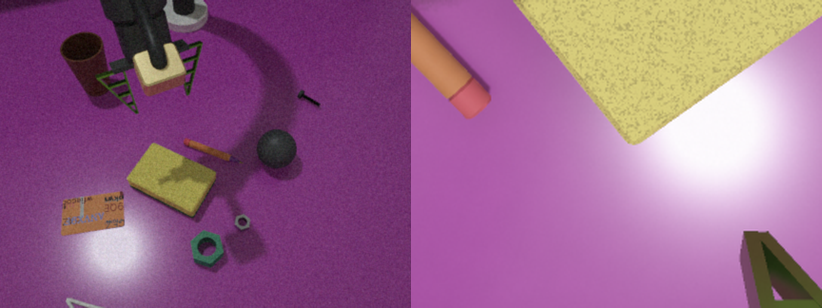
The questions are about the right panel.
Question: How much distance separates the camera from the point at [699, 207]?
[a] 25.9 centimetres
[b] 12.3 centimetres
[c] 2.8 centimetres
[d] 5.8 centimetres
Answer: a

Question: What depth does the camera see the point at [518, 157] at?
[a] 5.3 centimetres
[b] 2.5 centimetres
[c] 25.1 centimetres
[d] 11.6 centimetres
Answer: c

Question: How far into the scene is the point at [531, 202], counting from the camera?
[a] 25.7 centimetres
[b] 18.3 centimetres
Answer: a

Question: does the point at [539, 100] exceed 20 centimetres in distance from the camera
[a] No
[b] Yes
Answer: b

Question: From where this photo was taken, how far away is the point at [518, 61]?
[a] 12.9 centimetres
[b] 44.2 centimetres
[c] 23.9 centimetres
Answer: c

